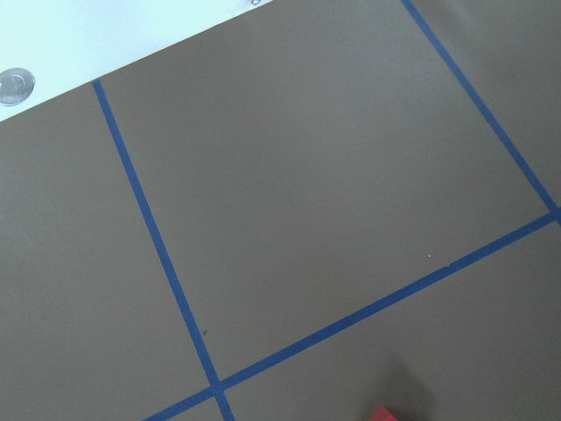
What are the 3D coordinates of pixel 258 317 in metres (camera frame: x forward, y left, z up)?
(0.436, 0.023, -0.112)

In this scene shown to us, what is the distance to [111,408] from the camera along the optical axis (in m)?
0.419

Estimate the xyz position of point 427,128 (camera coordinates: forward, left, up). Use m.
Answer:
(0.482, -0.171, 0.095)

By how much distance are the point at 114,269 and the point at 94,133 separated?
174 mm

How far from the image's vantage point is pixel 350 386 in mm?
411

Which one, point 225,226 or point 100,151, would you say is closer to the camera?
point 225,226

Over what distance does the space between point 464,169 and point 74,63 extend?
23.02 inches

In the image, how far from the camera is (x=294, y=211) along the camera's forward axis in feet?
1.525

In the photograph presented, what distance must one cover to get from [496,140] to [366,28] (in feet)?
0.691

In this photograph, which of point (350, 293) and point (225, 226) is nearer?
point (350, 293)

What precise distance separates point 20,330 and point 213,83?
35.8 centimetres

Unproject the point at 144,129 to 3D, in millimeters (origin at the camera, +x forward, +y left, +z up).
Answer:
(506, 166, 98)

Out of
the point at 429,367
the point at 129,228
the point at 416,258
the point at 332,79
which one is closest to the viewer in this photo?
the point at 429,367

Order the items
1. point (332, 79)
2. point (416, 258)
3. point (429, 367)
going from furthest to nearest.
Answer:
point (332, 79) → point (416, 258) → point (429, 367)

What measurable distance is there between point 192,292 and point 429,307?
0.822ft

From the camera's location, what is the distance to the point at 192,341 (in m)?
0.433

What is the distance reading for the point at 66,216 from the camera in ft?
1.577

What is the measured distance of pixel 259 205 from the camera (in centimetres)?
47.0

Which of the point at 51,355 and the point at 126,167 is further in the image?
the point at 126,167

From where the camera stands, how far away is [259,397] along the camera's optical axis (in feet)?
1.357

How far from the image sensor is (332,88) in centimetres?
50.5

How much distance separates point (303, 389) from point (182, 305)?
15.3 cm

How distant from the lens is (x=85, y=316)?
44.7 cm
